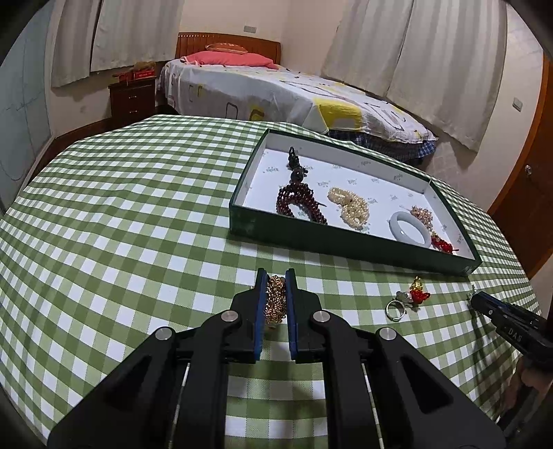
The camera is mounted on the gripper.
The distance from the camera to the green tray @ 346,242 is 18.3 centimeters.
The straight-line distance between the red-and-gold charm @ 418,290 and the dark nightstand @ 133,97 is 218.9 centimeters.
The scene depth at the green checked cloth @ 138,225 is 17.9 centimeters.
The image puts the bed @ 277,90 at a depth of 56.1 centimeters.
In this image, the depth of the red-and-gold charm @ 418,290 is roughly 16.3 centimeters.
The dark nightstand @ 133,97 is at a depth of 133.4 centimeters.
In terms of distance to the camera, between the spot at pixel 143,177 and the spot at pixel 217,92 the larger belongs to the spot at pixel 217,92.
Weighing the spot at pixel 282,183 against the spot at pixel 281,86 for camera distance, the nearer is the spot at pixel 282,183.
